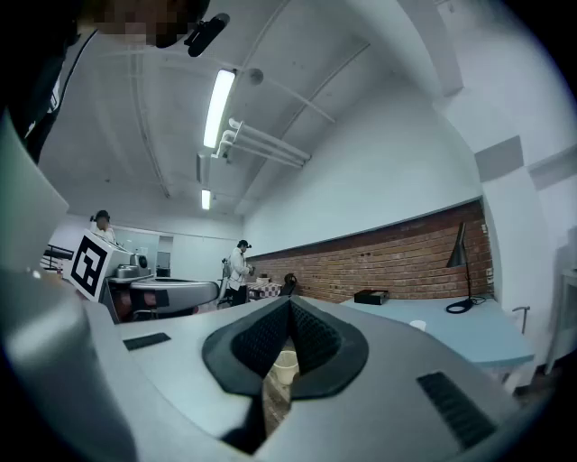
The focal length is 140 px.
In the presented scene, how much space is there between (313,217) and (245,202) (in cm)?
300.5

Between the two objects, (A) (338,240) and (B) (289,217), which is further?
(B) (289,217)

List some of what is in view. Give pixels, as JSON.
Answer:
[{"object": "cup", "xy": [418, 324]}, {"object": "bin", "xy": [285, 364]}]

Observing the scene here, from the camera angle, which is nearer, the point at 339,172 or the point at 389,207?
the point at 389,207

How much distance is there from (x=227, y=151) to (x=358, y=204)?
205.0 centimetres

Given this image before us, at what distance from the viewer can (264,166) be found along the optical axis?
269.4 centimetres

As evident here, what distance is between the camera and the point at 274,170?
9.380 feet

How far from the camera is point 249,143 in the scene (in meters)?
2.059

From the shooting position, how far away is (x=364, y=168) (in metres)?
1.243

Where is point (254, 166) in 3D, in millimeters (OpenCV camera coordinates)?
(-804, -1422, 2826)

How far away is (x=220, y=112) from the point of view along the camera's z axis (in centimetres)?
125.1

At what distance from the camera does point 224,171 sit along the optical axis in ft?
7.443

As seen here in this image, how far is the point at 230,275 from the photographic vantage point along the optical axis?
2.226 metres

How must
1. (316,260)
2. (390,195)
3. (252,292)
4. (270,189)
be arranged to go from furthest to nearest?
1. (270,189)
2. (252,292)
3. (316,260)
4. (390,195)

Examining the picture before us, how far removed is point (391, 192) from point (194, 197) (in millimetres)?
5115

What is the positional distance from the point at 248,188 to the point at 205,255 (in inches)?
111.80

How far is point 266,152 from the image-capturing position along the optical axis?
2096 millimetres

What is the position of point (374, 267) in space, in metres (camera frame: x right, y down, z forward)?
(0.825, 0.367, 1.195)
